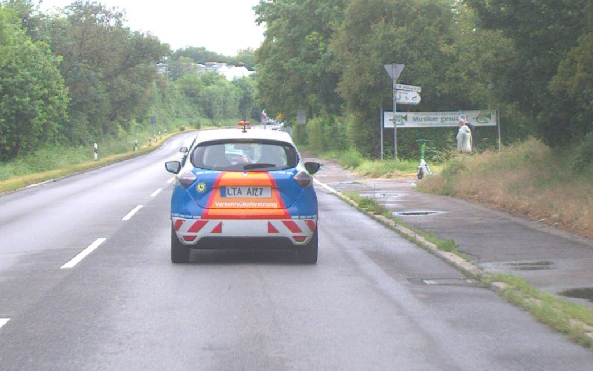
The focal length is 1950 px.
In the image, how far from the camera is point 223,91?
69.5 ft

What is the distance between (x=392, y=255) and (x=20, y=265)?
14.7 feet

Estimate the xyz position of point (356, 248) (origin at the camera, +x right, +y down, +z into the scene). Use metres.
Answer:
(0.76, 0.80, 24.71)

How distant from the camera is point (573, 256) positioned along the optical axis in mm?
22284

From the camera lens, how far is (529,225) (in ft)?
94.9

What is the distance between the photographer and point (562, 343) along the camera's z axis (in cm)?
1421

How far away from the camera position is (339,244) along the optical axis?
2562 centimetres

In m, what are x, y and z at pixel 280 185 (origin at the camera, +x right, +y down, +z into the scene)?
(-0.17, -0.01, 21.30)

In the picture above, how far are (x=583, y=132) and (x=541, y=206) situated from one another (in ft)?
18.8

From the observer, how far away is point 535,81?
3712cm

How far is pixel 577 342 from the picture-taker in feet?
46.0

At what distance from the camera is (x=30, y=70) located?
78.9 metres

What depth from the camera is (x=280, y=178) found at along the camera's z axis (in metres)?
21.3

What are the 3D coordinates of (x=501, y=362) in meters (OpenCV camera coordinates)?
(1.34, 1.15, 12.79)
